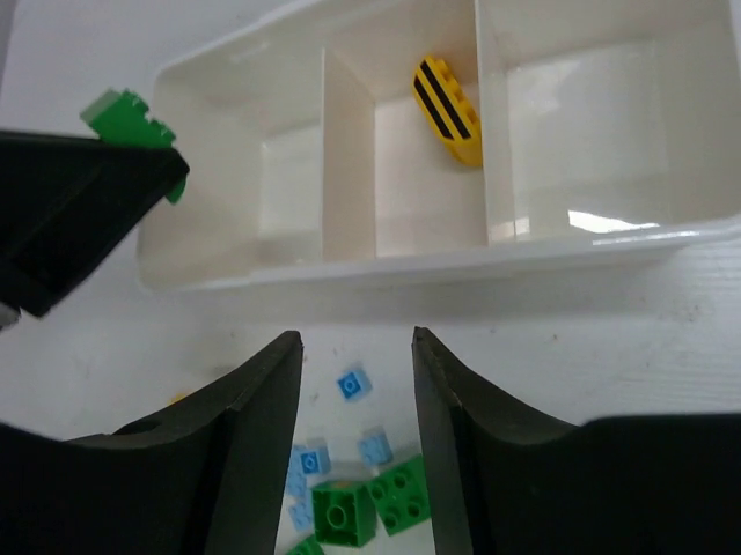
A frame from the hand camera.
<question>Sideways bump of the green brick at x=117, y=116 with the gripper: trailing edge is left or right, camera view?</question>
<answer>right</answer>
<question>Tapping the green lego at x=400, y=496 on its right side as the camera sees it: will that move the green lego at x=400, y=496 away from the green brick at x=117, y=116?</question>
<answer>no</answer>
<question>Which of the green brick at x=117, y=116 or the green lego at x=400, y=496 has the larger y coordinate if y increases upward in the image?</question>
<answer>the green brick</answer>
